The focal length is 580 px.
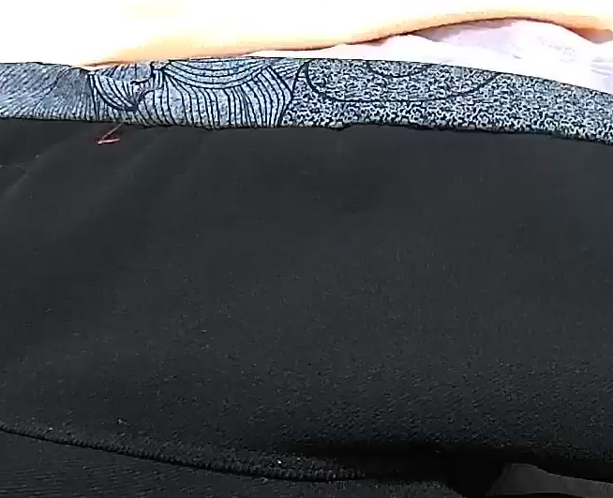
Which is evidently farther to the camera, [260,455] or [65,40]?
[65,40]

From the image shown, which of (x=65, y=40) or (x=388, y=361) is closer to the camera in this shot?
(x=388, y=361)

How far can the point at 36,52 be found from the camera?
12.40 inches

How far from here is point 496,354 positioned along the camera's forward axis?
10.8 cm

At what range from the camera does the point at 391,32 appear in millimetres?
275

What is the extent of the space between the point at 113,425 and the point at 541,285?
9.9 cm

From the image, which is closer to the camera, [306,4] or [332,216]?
[332,216]

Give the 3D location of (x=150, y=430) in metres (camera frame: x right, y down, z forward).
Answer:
(-0.035, 0.038, 0.118)

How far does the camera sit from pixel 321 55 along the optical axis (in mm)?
269

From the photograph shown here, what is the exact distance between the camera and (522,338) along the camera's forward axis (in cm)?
10.9

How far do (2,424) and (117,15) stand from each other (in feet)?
0.933

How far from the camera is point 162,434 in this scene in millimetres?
117

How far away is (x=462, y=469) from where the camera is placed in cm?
10.4

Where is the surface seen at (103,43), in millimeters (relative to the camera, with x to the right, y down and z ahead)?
(-113, -119, 297)

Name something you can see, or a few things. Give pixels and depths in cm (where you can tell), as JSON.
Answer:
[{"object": "black pants", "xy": [351, 324], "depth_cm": 12.0}, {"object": "grey patterned garment", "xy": [484, 96]}]

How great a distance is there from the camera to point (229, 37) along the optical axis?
0.281 metres

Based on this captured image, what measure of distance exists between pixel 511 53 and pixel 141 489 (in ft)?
0.770
